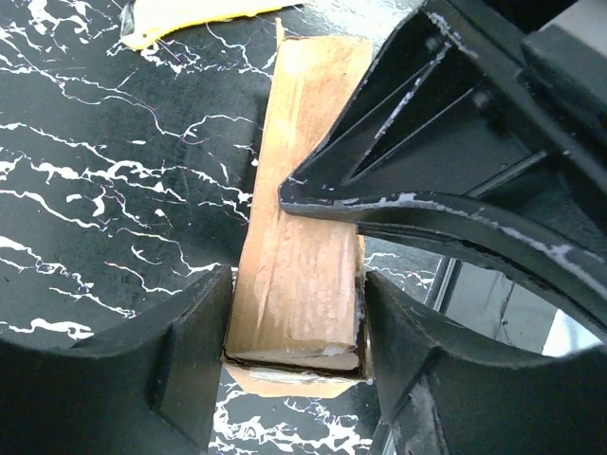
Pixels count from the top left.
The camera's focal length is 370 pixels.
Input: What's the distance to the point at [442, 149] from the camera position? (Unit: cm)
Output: 9.6 cm.
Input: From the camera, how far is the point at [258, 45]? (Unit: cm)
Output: 30.7 cm.
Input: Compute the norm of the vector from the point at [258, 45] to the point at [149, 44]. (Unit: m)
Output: 0.086 m.
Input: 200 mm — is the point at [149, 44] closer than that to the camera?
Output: No.
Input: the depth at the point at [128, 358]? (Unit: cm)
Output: 6.3 cm.
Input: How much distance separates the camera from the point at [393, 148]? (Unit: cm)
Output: 10.9 cm.
